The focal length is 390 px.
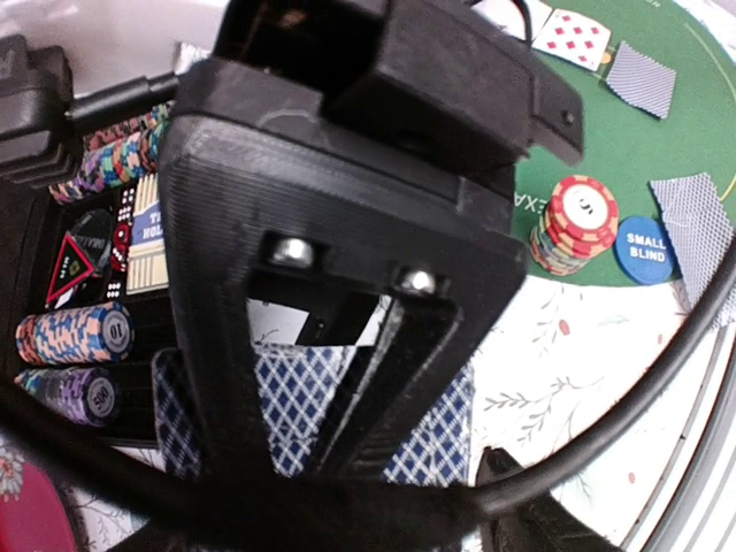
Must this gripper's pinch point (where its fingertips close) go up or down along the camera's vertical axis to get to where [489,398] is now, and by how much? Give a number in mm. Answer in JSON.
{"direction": "down", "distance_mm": 19}

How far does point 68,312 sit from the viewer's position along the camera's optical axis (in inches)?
8.66

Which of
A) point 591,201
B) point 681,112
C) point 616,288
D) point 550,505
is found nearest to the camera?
point 550,505

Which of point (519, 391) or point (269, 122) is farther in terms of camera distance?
point (519, 391)

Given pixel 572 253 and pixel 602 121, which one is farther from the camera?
pixel 602 121

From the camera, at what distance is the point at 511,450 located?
0.630 feet

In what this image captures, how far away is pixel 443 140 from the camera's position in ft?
0.169

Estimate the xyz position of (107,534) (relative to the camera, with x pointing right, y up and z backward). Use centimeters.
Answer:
(-18.9, -19.3, -20.0)

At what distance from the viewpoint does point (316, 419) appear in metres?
0.078

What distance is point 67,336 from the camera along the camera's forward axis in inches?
8.15

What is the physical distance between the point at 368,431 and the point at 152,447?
0.613 ft

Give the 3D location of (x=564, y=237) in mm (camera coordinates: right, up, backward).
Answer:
(104, 17, -185)

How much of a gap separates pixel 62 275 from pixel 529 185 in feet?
1.169

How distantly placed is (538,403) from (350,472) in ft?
0.552

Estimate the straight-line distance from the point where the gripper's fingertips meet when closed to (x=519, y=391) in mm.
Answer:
140

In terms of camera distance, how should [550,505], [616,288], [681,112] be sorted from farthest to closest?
[681,112] → [616,288] → [550,505]

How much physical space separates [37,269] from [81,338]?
10.8 cm

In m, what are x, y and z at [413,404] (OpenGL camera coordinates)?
(0.009, -0.024, -0.068)

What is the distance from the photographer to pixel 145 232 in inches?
9.59

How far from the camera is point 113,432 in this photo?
7.81 inches

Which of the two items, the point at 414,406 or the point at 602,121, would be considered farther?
the point at 602,121

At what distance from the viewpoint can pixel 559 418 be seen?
193 mm

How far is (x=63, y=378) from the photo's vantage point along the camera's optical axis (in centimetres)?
20.1

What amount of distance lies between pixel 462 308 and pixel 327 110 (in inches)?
1.50

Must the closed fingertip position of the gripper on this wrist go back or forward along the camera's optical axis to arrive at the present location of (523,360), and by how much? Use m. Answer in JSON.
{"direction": "forward", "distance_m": 0.114}

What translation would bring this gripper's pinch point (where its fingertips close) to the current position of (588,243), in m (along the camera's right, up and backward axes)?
(0.116, 0.066, -0.088)
